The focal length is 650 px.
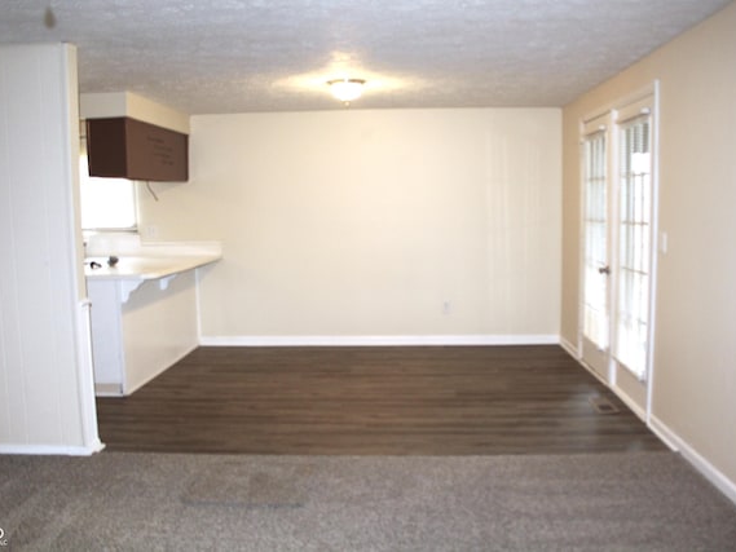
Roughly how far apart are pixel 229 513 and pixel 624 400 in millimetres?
2884

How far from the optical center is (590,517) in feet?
9.58

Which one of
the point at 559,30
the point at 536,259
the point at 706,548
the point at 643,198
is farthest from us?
the point at 536,259

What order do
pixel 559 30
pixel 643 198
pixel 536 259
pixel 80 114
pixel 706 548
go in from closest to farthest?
pixel 706 548 < pixel 559 30 < pixel 643 198 < pixel 80 114 < pixel 536 259

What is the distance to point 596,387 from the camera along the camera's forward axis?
4.96 metres

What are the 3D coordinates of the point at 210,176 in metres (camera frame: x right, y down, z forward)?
(-1.57, -0.99, 6.52)

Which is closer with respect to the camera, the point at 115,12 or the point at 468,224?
the point at 115,12

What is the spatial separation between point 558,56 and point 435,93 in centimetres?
151

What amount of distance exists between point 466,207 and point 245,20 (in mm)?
3590

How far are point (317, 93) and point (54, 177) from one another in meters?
2.32

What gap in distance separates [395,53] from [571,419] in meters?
2.59

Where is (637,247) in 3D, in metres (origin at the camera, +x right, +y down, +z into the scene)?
(1.80, -0.19, 4.34)

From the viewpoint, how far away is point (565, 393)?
4.83 meters

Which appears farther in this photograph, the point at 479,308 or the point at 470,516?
the point at 479,308

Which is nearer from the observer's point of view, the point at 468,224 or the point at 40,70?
the point at 40,70

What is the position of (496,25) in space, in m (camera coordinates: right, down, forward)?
(0.65, -1.28, 3.32)

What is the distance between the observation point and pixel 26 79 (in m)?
3.67

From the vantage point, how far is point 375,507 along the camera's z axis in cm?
308

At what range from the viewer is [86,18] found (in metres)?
3.16

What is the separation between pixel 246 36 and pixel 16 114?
1376 millimetres

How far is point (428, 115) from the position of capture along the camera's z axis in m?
6.32

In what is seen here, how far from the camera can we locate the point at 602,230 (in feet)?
16.9

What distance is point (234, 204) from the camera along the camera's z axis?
6.53 meters
